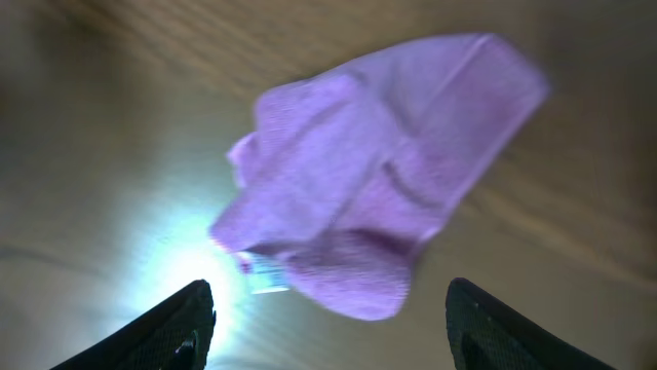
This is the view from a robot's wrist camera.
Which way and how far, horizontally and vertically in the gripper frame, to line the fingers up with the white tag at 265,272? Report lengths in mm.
50 mm to the left / 107 mm down
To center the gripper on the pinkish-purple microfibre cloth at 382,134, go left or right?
right
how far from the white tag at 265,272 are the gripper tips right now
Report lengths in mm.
186 mm
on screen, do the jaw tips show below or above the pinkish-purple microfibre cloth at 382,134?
below
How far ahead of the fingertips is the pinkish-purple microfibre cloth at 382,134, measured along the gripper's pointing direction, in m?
0.181 m
